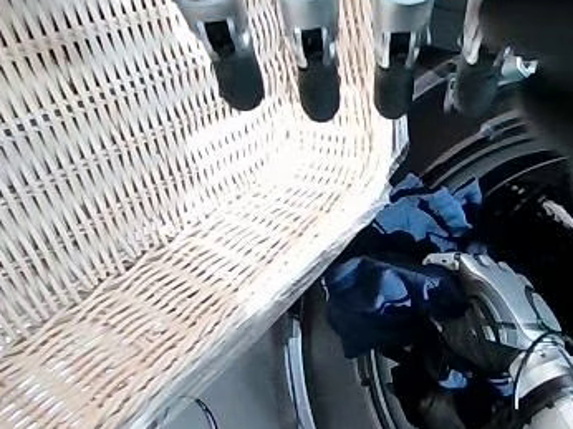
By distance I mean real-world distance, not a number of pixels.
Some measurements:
Q1. I'd like to know the distance between pixel <310, 86> and pixel <322, 130>. A rough figure will do.
A1. Straight-line distance, pixel <310, 86> to pixel <322, 130>: 0.20m.

Q2. Could you check which is nearer to the camera, pixel <58, 138> or pixel <322, 130>?
A2. Measured from the camera, the closer of pixel <58, 138> and pixel <322, 130> is pixel <58, 138>.

Q3. Distance of pixel <98, 2> from the lens? A rough figure will do.
A3. Pixel <98, 2> sits 0.26m from the camera.

Q4. How far back from the lens is pixel <310, 86>? A rough figure will do.
A4. Relative to the camera, pixel <310, 86> sits at a depth of 0.17m.

